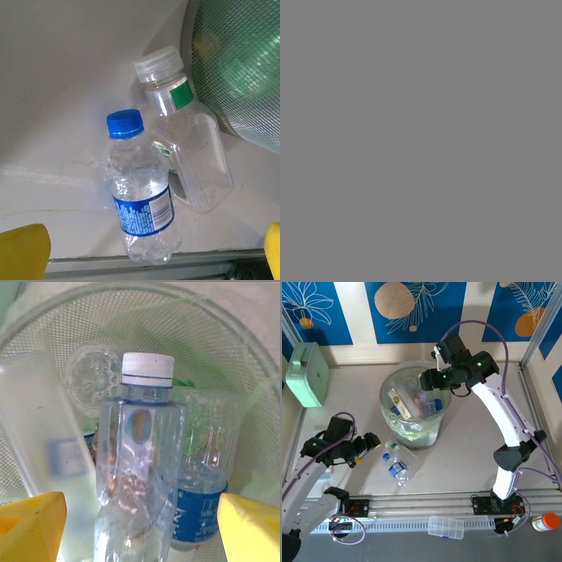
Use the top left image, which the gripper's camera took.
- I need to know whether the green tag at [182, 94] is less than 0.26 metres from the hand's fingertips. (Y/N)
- Y.
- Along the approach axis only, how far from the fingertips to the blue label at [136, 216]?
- 9.8 centimetres.
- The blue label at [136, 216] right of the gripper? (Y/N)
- N.
